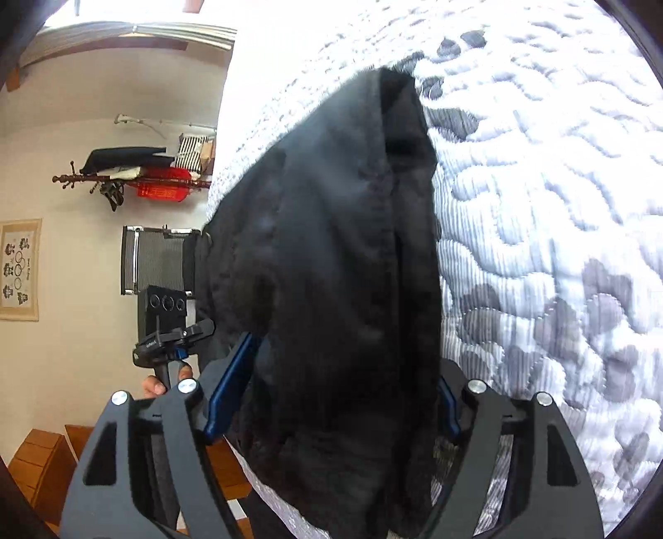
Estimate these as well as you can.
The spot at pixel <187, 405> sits 6.2 cm from the camera.
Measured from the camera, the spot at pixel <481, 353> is 9.1 cm away.
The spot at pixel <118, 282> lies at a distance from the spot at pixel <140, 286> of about 62.5 cm.
